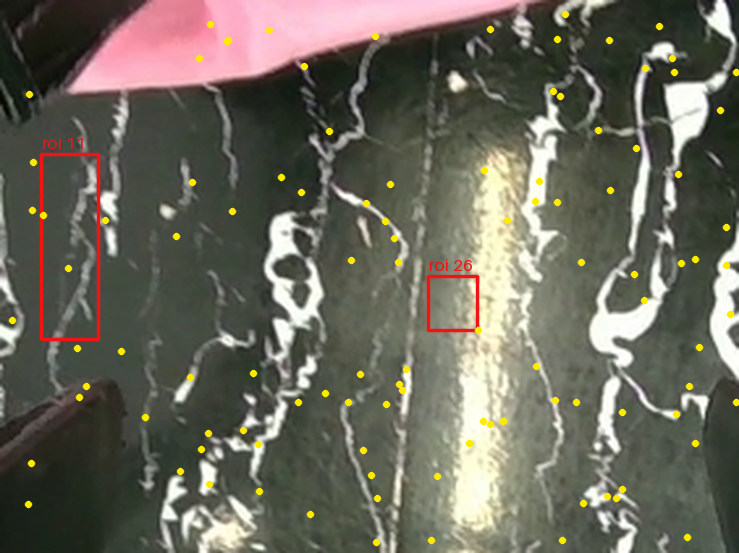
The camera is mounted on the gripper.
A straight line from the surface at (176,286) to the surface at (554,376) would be 16.2 cm long.
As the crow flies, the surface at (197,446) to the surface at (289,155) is 13.0 cm.
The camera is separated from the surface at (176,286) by 42.5 cm.
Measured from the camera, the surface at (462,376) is 37.0 cm away.
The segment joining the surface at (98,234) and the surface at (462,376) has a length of 17.3 cm.
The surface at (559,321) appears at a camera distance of 35.1 cm.
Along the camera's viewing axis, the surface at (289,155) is 39.2 cm out.
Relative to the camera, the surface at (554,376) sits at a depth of 35.4 cm.
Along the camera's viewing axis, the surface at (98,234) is 44.1 cm out.
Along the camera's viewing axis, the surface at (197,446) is 43.2 cm out.
